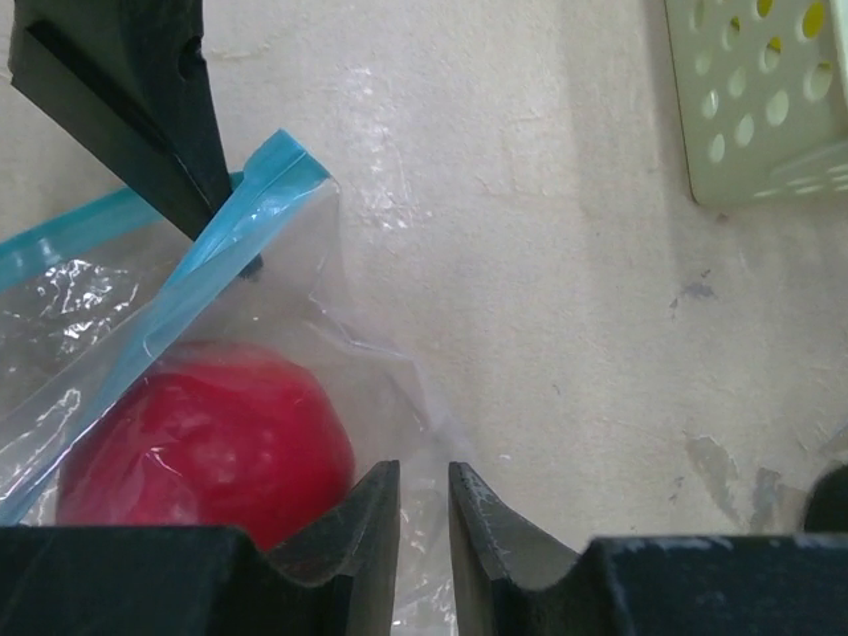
> Should a planner that only sees the right half of the picture be able to grasp the bag at (8, 347)?
A) no
B) yes
A)
> Pushing the smooth red round fruit at (219, 449) from its right side in the image, would it travel toward the middle or the edge of the photo?
A) the middle
B) the edge
B)
